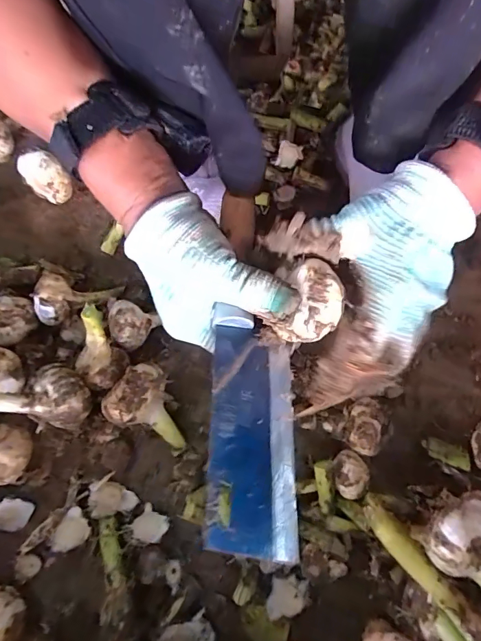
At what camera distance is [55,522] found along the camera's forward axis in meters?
0.347

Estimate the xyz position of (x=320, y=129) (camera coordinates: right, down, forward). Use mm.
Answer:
(99, -234, 489)

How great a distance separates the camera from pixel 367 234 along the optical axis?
0.234m

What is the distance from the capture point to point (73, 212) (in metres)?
0.481

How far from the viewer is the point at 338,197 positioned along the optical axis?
470 mm

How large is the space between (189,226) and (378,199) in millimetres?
111

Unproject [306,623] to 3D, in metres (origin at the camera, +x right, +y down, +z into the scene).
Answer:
(0.054, 0.246, 0.325)

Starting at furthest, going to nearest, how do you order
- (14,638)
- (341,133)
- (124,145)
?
(341,133), (14,638), (124,145)

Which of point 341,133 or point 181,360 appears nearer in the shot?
point 181,360

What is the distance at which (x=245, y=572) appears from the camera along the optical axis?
12.85 inches

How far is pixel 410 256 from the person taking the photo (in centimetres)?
22.7

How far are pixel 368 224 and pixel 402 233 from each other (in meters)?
0.020

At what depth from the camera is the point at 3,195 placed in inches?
19.71

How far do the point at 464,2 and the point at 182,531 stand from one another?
401mm

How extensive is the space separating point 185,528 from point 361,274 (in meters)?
0.263

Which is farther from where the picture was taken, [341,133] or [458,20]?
[341,133]

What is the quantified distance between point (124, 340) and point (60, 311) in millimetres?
71

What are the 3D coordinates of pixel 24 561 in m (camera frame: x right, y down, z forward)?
(-0.178, 0.199, 0.346)

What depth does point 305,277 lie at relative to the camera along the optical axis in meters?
0.240

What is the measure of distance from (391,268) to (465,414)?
0.225 metres

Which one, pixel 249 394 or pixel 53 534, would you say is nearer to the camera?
pixel 249 394

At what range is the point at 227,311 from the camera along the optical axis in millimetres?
250

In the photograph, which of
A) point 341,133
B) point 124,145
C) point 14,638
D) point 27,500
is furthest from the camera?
point 341,133
